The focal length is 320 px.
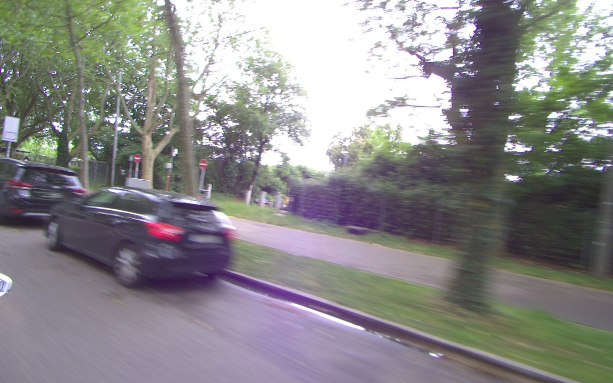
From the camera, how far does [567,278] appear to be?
9.32 metres

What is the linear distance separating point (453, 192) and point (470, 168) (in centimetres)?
964

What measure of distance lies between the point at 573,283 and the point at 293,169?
31.4 m

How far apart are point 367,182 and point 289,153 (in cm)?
1741

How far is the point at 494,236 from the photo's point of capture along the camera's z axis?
16.6 feet

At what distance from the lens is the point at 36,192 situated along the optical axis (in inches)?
305

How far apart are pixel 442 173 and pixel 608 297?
9.30 meters

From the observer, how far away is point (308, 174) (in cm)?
4061

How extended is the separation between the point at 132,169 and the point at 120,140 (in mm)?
2692

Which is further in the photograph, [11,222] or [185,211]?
[11,222]

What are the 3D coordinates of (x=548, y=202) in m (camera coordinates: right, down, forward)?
(9.51, 0.11, 12.46)

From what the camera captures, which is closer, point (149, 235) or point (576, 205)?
point (149, 235)

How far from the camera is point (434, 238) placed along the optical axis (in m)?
14.7

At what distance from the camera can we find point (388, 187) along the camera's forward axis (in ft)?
52.5

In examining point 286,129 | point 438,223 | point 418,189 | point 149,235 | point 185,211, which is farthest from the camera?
point 286,129

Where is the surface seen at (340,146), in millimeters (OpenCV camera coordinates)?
(5070, -7878, 48329)

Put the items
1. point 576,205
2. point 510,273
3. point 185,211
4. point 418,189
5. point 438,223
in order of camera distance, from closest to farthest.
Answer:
point 185,211 < point 510,273 < point 576,205 < point 438,223 < point 418,189

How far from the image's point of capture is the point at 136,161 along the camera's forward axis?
72.3 feet

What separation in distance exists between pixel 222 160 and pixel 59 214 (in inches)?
990

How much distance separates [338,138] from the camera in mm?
51324

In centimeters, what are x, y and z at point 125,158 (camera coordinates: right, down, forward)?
(-1344, -295, 2328)

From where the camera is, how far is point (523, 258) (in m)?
12.1

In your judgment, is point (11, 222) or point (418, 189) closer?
point (11, 222)
